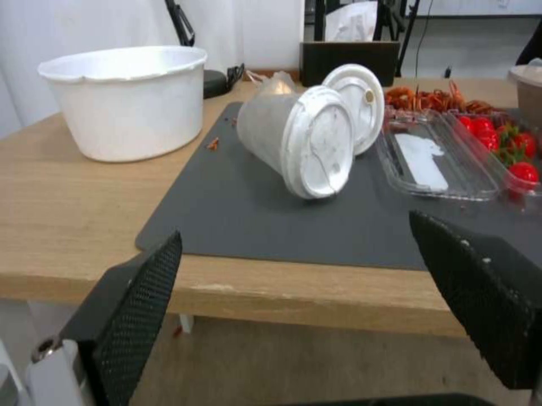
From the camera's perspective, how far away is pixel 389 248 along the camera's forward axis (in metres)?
0.241

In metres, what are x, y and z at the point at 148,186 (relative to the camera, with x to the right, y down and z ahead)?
(-0.152, -0.018, 0.343)

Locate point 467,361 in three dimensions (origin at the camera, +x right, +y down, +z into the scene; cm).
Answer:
(74.2, 44.0, 101.9)

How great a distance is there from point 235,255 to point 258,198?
79 millimetres

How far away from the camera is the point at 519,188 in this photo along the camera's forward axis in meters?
0.262

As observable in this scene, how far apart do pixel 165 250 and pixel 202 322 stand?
1.147 m

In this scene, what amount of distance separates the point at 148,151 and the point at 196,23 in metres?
0.481

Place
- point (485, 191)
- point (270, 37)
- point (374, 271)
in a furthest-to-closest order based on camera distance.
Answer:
point (270, 37) → point (485, 191) → point (374, 271)

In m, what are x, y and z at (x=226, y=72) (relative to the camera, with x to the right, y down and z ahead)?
(-0.125, -0.285, 0.784)

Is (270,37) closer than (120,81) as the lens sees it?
No

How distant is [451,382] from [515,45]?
104.94 inches

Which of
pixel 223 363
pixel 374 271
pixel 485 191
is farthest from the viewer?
pixel 223 363

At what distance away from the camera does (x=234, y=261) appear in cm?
24.0

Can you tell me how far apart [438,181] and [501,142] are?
0.130 metres

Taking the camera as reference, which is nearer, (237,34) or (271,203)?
(271,203)

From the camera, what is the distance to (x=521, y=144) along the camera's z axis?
330mm

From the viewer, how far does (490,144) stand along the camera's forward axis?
34.1cm

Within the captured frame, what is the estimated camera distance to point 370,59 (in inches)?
25.50

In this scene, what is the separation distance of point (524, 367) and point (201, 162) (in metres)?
0.359

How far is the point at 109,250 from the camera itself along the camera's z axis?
260 millimetres

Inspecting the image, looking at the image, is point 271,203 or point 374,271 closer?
point 374,271

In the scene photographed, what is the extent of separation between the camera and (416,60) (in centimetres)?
258.1

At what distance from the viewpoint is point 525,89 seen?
16.57 inches
